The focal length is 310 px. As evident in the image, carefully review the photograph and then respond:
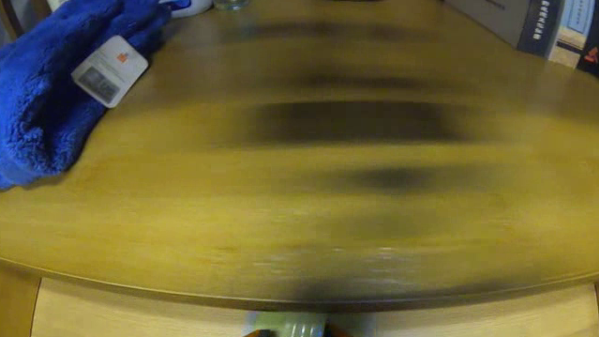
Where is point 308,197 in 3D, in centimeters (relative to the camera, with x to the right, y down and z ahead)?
(0.3, 1.0, 9.6)

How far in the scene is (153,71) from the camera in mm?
178

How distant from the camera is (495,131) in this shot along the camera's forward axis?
11.1 centimetres

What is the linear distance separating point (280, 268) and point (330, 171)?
4.1 cm

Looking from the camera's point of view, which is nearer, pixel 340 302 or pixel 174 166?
pixel 340 302

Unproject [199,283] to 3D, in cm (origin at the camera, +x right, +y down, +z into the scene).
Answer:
(-2.9, 3.7, 7.9)

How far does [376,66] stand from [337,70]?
21 millimetres

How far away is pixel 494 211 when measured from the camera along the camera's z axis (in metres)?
0.09

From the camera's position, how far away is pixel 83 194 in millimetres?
108

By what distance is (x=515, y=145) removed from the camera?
10.5 centimetres

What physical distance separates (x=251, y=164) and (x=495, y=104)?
118 millimetres

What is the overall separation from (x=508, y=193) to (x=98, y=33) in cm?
20.8

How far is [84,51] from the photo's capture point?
117 mm

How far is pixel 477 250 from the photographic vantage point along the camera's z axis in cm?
7.3

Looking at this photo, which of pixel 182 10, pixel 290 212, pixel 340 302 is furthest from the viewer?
pixel 182 10

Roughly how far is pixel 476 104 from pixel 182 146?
13.2 centimetres

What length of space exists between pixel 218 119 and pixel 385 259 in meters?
0.09

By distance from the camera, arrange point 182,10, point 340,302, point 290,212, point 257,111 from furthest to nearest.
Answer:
point 182,10 → point 257,111 → point 290,212 → point 340,302

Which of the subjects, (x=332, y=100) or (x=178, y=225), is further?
(x=332, y=100)

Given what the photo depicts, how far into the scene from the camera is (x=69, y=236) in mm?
94

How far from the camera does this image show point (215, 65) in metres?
0.17

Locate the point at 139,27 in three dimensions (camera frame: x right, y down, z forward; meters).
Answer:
(-0.101, -0.110, 0.160)

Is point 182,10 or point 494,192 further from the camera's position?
point 182,10
